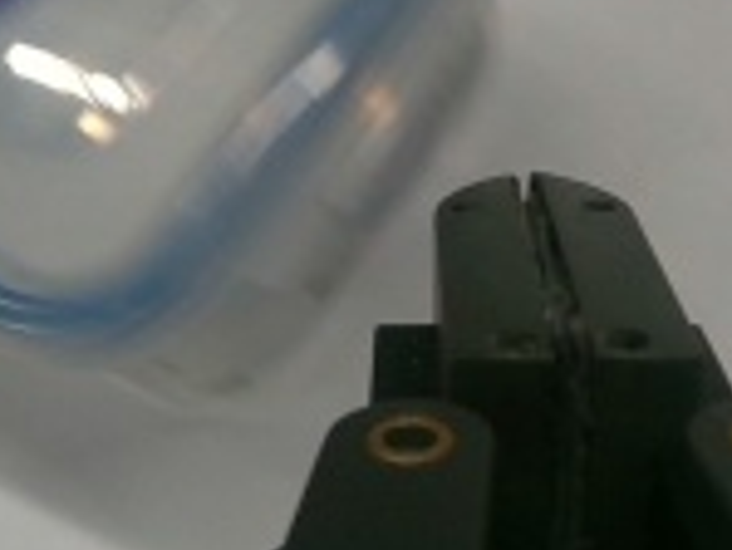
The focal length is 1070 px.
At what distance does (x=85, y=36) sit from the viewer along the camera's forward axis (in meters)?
0.14

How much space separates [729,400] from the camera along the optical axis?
0.08 meters

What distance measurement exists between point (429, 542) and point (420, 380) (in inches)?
0.95

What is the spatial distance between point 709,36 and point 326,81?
0.08 metres

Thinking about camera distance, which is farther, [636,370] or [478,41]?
[478,41]

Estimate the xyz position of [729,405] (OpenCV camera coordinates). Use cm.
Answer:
(2.6, 0.9, 7.5)

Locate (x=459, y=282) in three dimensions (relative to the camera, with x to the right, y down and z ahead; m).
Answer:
(0.008, 0.001, 0.089)

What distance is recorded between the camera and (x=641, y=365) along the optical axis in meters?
0.08

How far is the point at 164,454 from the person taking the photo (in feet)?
0.56

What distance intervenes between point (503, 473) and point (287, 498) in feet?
0.29

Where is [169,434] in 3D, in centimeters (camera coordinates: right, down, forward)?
(-3.0, 2.5, 17.2)

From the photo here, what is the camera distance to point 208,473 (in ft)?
0.55

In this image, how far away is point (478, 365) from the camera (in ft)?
0.26

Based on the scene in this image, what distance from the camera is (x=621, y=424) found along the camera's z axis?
0.08 m

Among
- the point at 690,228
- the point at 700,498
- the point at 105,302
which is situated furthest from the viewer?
the point at 690,228

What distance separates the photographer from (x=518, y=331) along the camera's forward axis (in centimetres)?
8.2

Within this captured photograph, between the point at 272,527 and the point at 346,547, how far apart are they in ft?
0.34

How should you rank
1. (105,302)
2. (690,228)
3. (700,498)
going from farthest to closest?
(690,228), (105,302), (700,498)

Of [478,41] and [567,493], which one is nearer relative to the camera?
[567,493]

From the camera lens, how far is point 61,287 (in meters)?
0.12

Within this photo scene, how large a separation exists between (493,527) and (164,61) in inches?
3.31

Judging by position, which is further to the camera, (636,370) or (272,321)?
(272,321)

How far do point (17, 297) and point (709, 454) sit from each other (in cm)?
8.3
